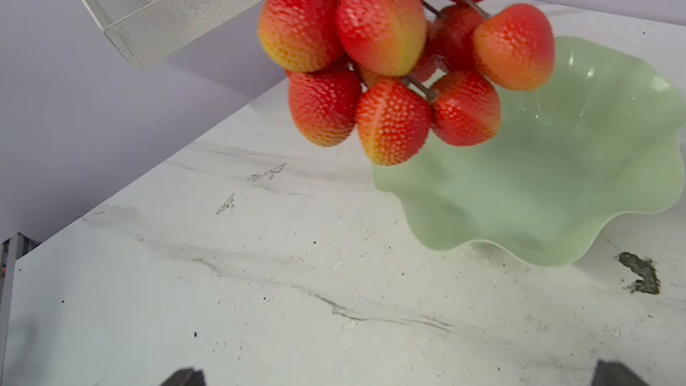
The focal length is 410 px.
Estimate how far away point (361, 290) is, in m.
0.33
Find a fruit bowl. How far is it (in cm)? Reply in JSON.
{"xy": [582, 159], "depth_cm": 34.5}
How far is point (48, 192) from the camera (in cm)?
55.9
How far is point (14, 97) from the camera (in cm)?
50.3
